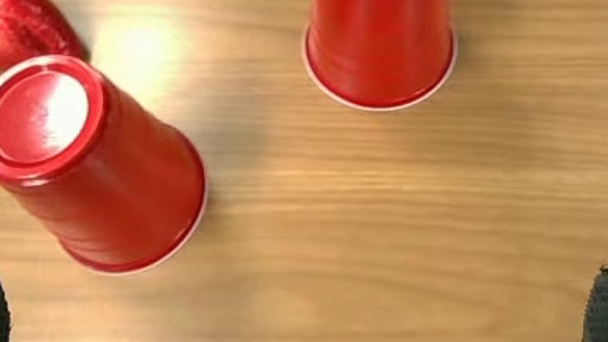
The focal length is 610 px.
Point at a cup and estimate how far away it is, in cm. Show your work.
Position in the image: (104, 173)
Opposite edges: (35, 215), (142, 108)
Apparent size = √((142 - 35)² + (215 - 108)²) = 151 px
Real size ≈ 7.0 cm
Depth = focal length · real size / apparent size = 610 · 7.0 / 151 = 28.3 cm
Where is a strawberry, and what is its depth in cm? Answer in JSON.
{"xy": [8, 24], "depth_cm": 38.4}
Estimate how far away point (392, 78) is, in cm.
35.1
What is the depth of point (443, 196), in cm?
34.5
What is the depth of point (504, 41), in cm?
38.7
